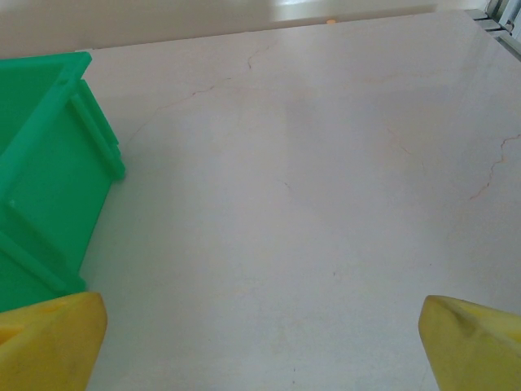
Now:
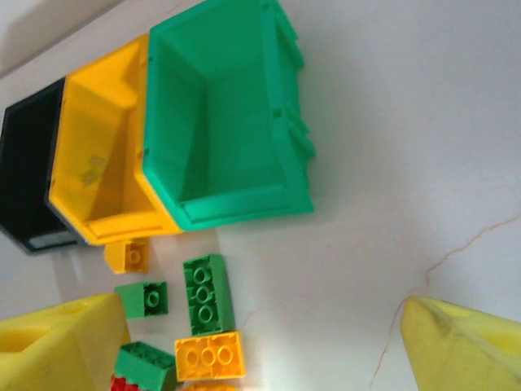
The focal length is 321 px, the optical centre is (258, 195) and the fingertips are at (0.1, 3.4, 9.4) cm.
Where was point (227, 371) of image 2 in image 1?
out of view
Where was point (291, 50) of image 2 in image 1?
[100, 151]
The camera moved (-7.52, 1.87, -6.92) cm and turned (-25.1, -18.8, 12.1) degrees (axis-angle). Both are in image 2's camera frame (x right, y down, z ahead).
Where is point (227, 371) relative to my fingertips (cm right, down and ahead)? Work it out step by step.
In image 1: out of view, so can't triangulate
Depth by eye ≈ 24.7 cm
Right of the camera ≈ -2.4 cm
Down from the camera ≈ 13.7 cm
Offset = (right, down, depth) - fingertips = (-2.4, 13.7, 24.7) - (0.1, 3.4, 9.4) = (-2.5, 10.3, 15.3) cm
Between the fingers? no
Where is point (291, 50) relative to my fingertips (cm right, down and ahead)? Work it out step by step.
In image 1: (100, 151)
Lens distortion: small
Without the rotation = (100, 151) rotated by (25.1, 18.8, -12.1) degrees = (183, 29)
Parallax in x = 183 - 291 = -108 px
Pixels from centre = 183 - 258 = -75 px
Depth = (focal length · move right - pixels from centre · move ahead) / parallax = (321 · (-7.52) - (-75) · (-6.92)) / (-108) = (-2413.92 - 519) / (-108) = -2932.92 / (-108) = 27.2 cm
Right of the camera = (x - centre x) · depth / focal length = (291 - 258) · 27.2 / 321 = 2.8 cm
Down from the camera = (y - centre y) · depth / focal length = (50 - 195) · 27.2 / 321 = -12.3 cm
Offset = (right, down, depth) - fingertips = (2.8, -12.3, 27.2) - (0.1, 3.4, 9.4) = (2.7, -15.7, 17.8) cm
Between the fingers? no
